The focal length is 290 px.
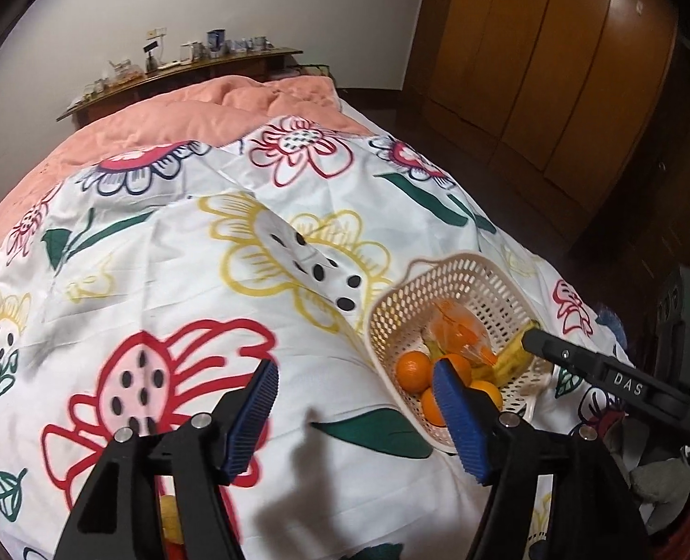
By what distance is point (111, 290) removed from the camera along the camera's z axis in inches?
7.04

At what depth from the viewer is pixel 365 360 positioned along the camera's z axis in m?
0.21

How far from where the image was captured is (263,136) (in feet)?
1.49

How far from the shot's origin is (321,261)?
337mm

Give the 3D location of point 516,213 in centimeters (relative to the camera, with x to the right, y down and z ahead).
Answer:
(110.6, -44.0, 159.5)

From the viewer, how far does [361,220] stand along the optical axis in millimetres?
368

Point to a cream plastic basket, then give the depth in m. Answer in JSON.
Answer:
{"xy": [473, 275], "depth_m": 0.294}

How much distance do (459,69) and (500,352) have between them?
209.7 centimetres

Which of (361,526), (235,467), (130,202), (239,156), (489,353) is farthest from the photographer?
(239,156)

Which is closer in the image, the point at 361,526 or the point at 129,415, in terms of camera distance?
the point at 361,526

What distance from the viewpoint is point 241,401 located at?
86mm

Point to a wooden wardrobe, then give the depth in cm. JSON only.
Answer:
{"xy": [543, 79], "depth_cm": 102.7}

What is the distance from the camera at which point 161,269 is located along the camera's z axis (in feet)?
0.65

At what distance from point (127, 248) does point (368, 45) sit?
3.25m

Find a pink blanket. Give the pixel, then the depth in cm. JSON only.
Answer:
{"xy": [192, 110], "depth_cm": 56.2}

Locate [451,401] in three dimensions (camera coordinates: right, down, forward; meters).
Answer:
(0.038, 0.043, 0.091)

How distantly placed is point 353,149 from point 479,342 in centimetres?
36.8

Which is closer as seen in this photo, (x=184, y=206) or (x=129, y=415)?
(x=129, y=415)

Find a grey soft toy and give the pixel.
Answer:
(655,485)

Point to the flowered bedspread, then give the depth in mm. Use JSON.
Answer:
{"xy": [192, 264], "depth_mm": 203}

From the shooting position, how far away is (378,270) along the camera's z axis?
33.4 cm

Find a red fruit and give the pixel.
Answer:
(175, 559)

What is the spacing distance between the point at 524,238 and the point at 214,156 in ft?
5.95
